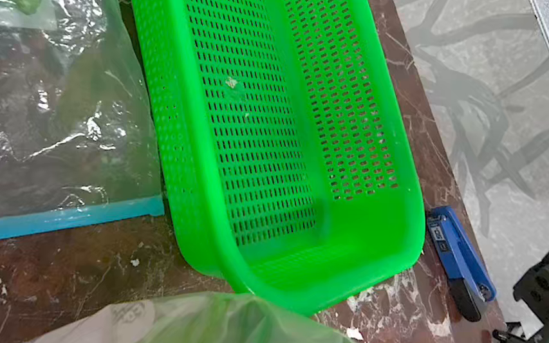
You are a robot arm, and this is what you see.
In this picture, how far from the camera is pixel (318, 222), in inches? 18.3 in
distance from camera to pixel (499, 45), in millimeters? 759 mm
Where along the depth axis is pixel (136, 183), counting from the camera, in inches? 12.5 in
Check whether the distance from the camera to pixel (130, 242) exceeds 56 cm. No
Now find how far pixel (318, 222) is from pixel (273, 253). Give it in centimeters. 8.3 cm
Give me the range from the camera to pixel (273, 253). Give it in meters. 0.400 m
